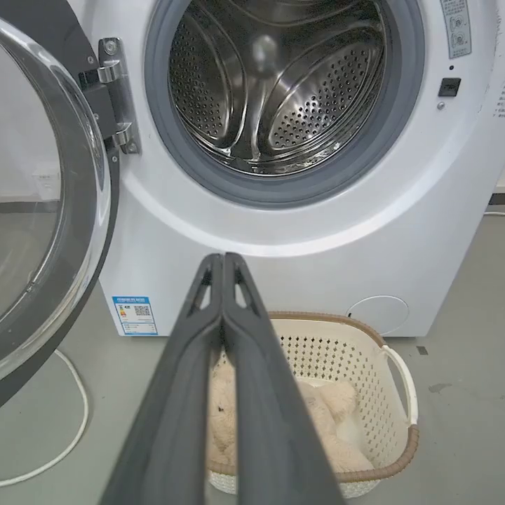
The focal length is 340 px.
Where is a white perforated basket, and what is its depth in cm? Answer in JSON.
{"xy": [336, 349], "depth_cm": 57.4}
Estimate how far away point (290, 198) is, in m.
0.51
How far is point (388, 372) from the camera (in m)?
0.48
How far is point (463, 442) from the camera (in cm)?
53.3
